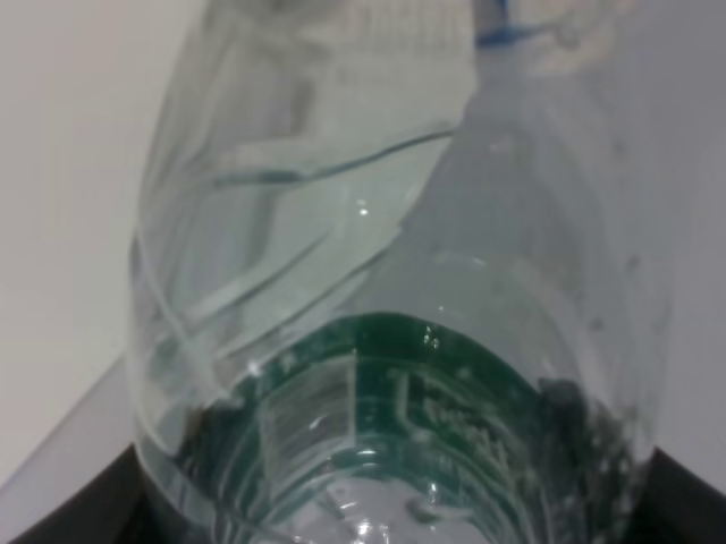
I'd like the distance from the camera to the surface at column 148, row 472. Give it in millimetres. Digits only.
88
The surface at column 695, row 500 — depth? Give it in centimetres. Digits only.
8.0
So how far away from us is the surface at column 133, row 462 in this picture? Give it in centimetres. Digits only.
9.1
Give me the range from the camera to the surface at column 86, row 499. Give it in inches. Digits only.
3.2
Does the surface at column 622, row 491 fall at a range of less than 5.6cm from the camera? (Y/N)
N
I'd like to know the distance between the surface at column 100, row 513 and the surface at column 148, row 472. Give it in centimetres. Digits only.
0.9
